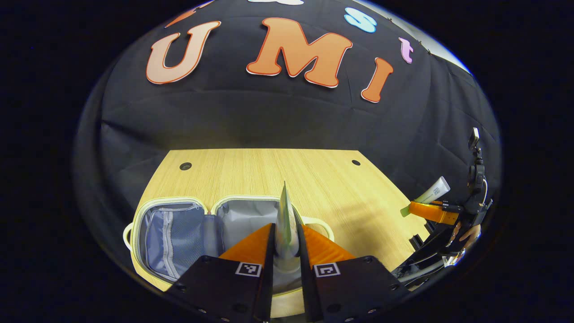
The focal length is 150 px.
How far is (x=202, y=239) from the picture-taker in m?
0.237

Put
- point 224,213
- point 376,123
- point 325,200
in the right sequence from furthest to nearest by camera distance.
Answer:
point 376,123, point 325,200, point 224,213

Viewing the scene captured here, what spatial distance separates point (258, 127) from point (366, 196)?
588 millimetres

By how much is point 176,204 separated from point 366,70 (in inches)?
36.60

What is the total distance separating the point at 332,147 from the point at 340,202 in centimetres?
43.6

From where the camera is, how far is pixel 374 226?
39.2cm

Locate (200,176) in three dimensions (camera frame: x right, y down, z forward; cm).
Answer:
(-34.0, 5.8, 49.0)

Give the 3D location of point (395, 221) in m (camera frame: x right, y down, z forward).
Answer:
(0.435, 0.263, 0.406)

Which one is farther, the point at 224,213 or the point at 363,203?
the point at 363,203

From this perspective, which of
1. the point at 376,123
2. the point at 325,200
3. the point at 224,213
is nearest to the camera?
the point at 224,213

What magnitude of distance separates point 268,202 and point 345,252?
339 millimetres

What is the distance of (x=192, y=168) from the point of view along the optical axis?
51.9 cm

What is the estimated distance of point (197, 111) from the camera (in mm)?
462

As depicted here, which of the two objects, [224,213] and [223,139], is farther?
[223,139]

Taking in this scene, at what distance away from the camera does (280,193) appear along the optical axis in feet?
1.638

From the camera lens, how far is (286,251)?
90mm

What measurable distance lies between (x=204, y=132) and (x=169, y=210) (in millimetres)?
411

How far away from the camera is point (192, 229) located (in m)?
0.269

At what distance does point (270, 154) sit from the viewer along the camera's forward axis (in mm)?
710

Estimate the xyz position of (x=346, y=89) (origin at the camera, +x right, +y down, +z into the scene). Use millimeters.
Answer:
(275, -394, 539)

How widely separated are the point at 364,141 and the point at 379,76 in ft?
1.517

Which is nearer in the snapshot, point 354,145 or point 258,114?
point 258,114

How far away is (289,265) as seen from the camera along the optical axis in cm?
9.0
